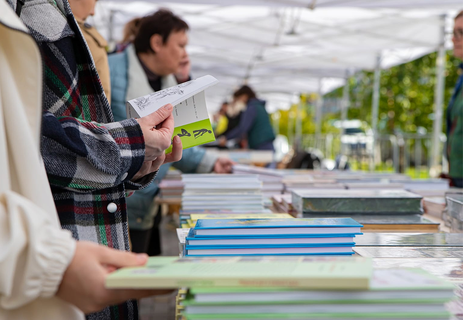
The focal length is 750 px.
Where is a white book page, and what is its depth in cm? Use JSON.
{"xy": [170, 97], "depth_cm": 109.3}
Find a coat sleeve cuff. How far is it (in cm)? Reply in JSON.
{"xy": [54, 259], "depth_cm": 79.0}
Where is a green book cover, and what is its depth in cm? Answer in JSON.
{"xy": [377, 292], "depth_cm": 79.0}
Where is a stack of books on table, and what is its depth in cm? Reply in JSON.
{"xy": [272, 237], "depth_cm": 99.5}
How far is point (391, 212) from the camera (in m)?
1.407
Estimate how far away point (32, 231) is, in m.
0.785
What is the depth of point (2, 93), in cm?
84.8
